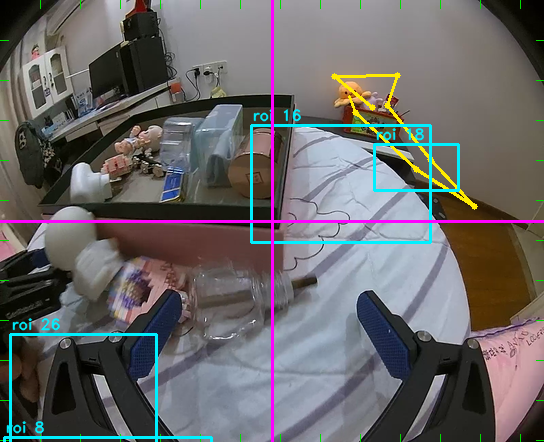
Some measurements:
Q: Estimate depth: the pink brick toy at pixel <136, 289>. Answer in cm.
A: The depth is 10.8 cm.
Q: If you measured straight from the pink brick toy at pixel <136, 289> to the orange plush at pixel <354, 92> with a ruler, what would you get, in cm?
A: I get 117.8 cm.
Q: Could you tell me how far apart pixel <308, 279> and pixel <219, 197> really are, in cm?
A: Approximately 10.6 cm.
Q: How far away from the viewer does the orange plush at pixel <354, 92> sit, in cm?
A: The orange plush at pixel <354, 92> sits about 83.7 cm away.
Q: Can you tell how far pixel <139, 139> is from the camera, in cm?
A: 22.4 cm, roughly.
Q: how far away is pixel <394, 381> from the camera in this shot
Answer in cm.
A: It's roughly 8.1 cm from the lens.
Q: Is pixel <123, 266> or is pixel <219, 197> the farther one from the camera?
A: Probably pixel <219, 197>.
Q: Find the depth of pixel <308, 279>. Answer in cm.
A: The camera is 12.6 cm from pixel <308, 279>.
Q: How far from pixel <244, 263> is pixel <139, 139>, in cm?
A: It comes to 23.6 cm.
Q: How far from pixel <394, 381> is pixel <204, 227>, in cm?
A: approx 13.9 cm
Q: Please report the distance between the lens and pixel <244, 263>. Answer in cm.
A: Close to 12.4 cm.
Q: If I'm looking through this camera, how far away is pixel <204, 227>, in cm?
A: About 10.5 cm.
